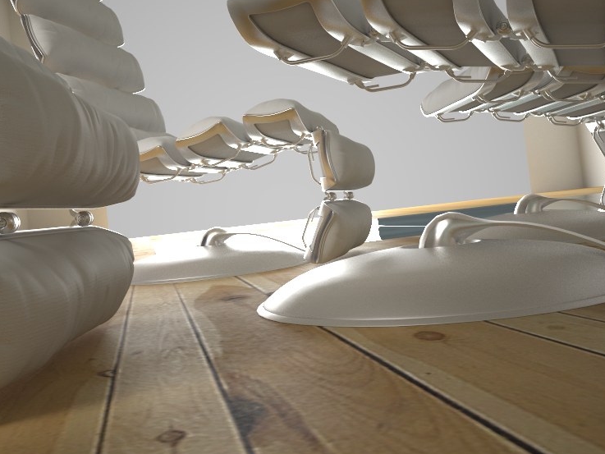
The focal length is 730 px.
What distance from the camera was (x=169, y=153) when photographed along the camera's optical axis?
167 cm

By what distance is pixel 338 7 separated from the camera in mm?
842

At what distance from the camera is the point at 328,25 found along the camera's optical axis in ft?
2.83

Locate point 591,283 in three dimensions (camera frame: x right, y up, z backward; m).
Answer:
(0.33, -0.06, -0.84)

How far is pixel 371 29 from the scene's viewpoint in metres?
0.92

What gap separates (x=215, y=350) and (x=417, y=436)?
373mm

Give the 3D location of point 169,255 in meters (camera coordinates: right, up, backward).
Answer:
(-0.33, -0.07, -1.80)

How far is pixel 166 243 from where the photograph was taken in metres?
4.47

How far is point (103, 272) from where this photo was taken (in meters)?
0.85

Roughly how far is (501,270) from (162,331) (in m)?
0.43

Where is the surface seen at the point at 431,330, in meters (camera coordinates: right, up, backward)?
(0.13, -0.11, -0.76)

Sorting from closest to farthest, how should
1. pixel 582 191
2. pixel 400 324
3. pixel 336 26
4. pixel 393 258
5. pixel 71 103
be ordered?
pixel 71 103
pixel 400 324
pixel 336 26
pixel 393 258
pixel 582 191

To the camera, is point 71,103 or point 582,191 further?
point 582,191

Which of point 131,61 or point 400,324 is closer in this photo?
point 400,324

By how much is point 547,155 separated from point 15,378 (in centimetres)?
813

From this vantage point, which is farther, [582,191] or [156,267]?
[582,191]

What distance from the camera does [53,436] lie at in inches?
20.4

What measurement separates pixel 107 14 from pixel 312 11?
1431 millimetres

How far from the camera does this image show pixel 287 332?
84 centimetres

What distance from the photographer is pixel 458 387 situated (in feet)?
1.76

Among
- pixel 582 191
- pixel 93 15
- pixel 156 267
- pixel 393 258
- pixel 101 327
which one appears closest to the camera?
pixel 393 258

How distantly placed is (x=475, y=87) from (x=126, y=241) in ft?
3.05

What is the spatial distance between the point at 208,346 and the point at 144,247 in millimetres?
3450
